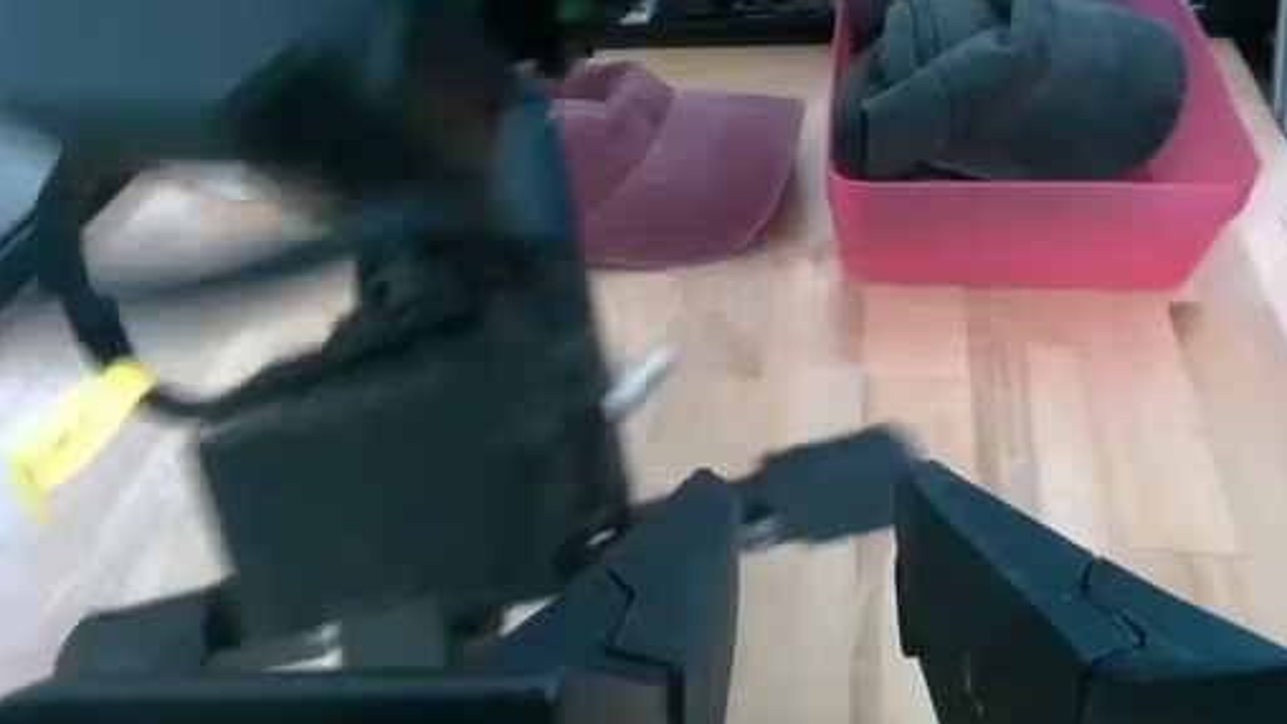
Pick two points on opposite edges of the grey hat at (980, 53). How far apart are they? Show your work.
True size ~ 16.4 cm
Endpoints: (870, 52), (1182, 57)
Size in pixels = sqrt((1182 - 870)**2 + (57 - 52)**2) = 312 px
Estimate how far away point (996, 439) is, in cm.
34.7
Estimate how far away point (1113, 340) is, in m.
0.378
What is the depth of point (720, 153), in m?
0.437
